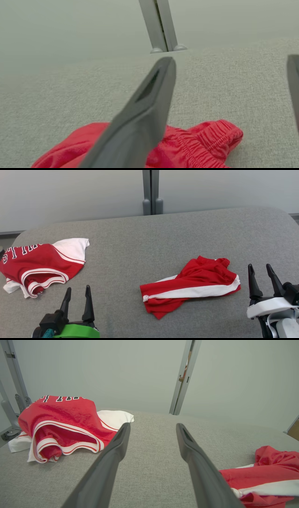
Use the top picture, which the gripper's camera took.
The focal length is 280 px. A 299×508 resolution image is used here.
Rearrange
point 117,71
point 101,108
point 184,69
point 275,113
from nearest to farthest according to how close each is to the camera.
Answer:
point 275,113, point 101,108, point 184,69, point 117,71

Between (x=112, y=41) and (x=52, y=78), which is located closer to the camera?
(x=52, y=78)

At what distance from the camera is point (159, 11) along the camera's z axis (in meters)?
0.759

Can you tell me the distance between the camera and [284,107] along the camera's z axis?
0.291 m

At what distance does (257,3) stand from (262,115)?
1.579 ft

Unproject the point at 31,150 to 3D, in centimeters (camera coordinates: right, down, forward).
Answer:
(-12.2, 6.9, 35.3)

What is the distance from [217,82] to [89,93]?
0.178 m

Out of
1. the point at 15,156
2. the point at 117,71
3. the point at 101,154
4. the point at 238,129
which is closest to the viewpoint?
the point at 101,154

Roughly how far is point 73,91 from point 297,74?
387mm

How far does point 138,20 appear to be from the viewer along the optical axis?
0.785 m

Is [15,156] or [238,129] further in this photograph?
[15,156]

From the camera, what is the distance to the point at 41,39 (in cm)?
88.8

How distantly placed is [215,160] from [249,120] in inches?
3.79

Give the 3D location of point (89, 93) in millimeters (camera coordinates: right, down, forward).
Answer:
(-79, 11, 426)

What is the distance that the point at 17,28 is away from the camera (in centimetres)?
88.4

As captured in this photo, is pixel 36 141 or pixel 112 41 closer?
pixel 36 141

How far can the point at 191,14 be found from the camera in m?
0.739

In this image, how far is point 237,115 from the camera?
303mm

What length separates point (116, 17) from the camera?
794 mm

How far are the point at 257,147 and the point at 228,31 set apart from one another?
1.739 ft

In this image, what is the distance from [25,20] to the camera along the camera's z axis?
2.838 ft

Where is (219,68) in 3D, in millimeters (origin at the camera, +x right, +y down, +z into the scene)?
(100, -21, 397)

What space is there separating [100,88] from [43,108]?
0.243ft
